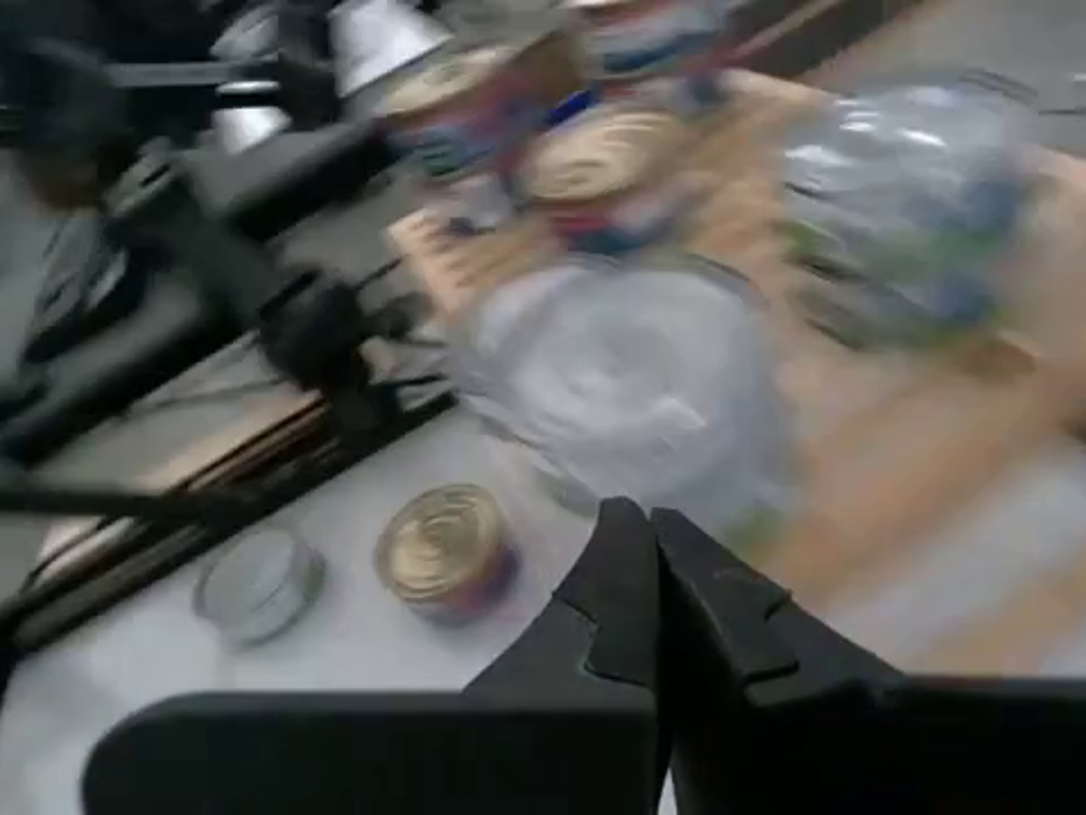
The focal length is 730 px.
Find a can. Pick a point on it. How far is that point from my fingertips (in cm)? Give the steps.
Where the fingertips would meet: at (649, 534), depth ≈ 10.9 cm
Can: at (444, 553), depth ≈ 45.8 cm
Ahead = object depth − fingertip depth = 45.8 − 10.9 = 34.9 cm
Right of the fingertips ≈ -9.4 cm
Down from the fingertips ≈ 7.1 cm
Total distance = √(ahead² + right² + down²) = √(34.9² + (-9.4)² + 7.1²) = 36.8 cm
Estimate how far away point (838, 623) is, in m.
0.384
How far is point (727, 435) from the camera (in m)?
0.193
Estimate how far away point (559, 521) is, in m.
0.503
